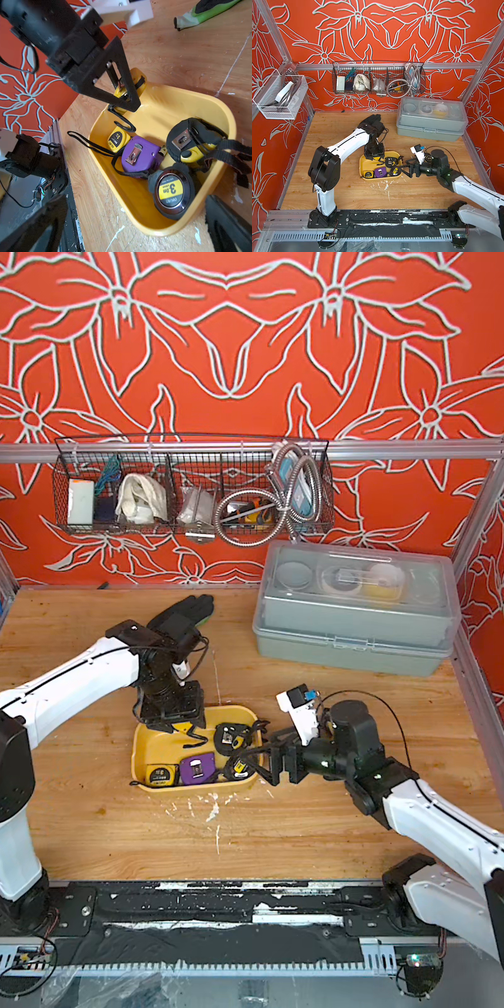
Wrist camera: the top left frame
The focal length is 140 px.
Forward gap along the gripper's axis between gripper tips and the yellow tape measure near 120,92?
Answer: Around 14.7 centimetres to go.
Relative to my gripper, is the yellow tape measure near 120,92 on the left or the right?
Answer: It's left for the yellow tape measure near 120,92.
